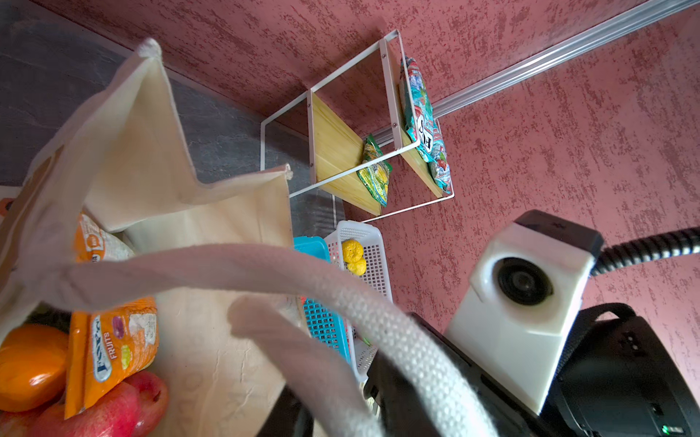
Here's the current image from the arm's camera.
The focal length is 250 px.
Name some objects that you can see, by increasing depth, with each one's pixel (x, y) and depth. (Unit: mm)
1. orange snack bag: [106, 348]; 189 mm
2. red apple: [154, 400]; 249 mm
3. teal snack bag: [431, 148]; 458 mm
4. green yellow snack bag: [375, 177]; 641 mm
5. yellow fruit: [353, 251]; 722 mm
6. yellow fruit: [358, 268]; 737 mm
7. white plastic basket: [376, 275]; 786 mm

